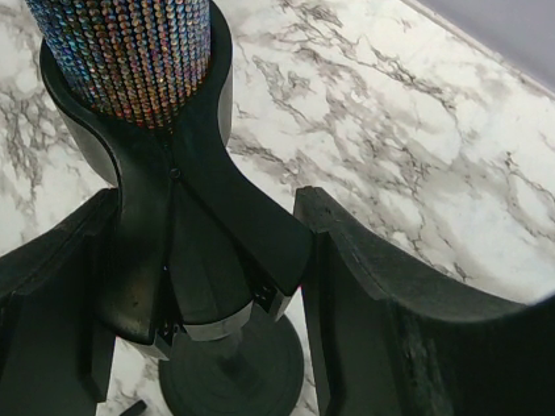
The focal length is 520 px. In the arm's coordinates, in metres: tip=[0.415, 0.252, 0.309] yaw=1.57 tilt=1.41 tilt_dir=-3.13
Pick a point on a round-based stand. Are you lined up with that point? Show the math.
Round-based stand: pixel (233, 389)
Going straight down, the gripper lands at: (213, 200)
Error right in the image ≈ -0.012 m, ignoring height (the point only appears right of the landing spot because of the viewpoint)
Error up in the image ≈ -0.029 m
Image right, in the arm's axes = (cos(yaw), sin(yaw)) = (cos(1.57), sin(1.57)) = (0.001, 1.000)
Image up, in the arm's axes = (-sin(yaw), cos(yaw)) = (-1.000, 0.001)
Move = error right × image right + error up × image up = -0.012 × (0.001, 1.000) + (-0.029) × (-1.000, 0.001) = (0.029, -0.012) m
Target = tip + move = (0.415, 0.252) + (0.029, -0.012) = (0.444, 0.240) m
Length of the move = √(0.029² + (-0.012)²) = 0.031 m
Lined up (within 0.02 m)? 0.031 ≥ 0.02, so no
